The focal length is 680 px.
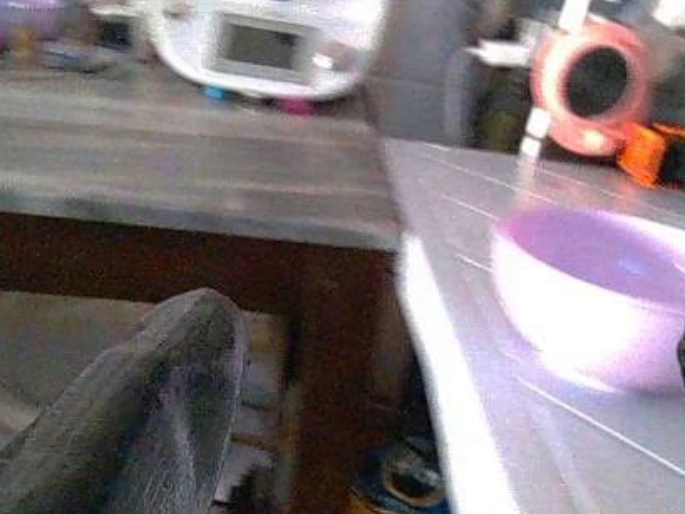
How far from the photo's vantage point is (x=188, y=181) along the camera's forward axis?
1.797 ft

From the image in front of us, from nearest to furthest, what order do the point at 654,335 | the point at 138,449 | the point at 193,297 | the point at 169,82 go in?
the point at 138,449, the point at 193,297, the point at 654,335, the point at 169,82

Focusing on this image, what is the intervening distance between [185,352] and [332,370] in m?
0.50

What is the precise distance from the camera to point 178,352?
0.265ft

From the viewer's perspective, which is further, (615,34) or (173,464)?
(615,34)

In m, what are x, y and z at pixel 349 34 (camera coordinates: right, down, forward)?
(0.010, -0.272, 0.850)

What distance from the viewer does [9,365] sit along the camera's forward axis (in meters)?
0.98

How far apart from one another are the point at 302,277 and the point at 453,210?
0.14m

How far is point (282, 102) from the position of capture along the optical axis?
832mm

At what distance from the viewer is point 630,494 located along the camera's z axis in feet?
0.81

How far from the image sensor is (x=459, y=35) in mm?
1098

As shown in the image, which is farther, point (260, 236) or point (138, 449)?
point (260, 236)

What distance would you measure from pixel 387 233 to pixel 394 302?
6.5 centimetres

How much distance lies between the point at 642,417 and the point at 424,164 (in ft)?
1.50

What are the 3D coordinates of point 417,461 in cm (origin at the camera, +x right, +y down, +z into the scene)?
(11.0, 29.8, 97.9)

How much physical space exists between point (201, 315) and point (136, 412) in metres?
0.03

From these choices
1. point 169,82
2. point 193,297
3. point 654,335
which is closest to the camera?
point 193,297

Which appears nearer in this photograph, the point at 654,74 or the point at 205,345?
the point at 205,345

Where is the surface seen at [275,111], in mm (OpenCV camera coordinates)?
(-77, -171, 825)

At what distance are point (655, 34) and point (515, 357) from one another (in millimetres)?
617

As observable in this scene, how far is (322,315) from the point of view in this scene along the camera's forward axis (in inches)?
21.63

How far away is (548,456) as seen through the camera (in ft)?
0.88

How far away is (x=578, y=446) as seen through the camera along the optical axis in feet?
0.90
